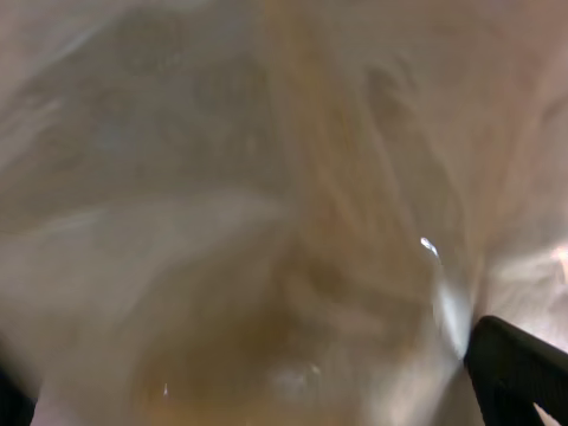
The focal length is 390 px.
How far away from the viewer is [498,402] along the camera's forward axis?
86mm

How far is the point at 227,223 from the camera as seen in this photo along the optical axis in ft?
0.316

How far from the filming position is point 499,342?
0.274 ft

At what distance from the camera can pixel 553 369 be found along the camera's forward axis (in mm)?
71

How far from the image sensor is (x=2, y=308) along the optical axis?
0.097 metres

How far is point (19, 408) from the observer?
0.082 m
